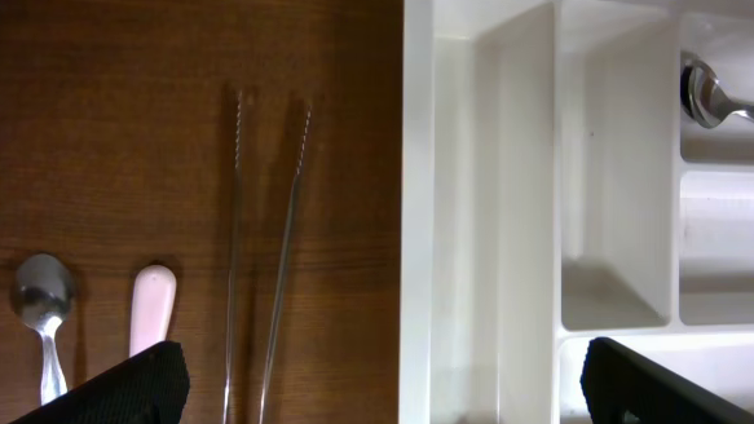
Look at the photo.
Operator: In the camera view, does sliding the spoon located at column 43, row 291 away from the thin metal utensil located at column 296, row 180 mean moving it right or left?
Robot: left
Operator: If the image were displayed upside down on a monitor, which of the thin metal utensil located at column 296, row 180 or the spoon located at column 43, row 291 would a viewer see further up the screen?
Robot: the spoon
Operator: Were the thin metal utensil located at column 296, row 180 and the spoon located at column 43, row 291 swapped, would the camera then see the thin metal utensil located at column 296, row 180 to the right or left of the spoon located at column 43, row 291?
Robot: left
